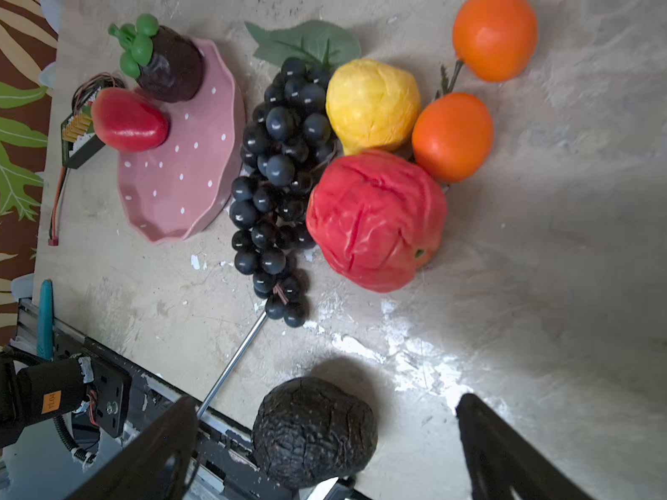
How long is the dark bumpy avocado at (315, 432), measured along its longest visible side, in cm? 7.6cm.
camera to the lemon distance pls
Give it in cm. 15.3cm.
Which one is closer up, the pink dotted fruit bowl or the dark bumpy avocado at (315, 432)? The dark bumpy avocado.
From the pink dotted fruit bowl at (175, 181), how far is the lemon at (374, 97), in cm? 23.8cm.
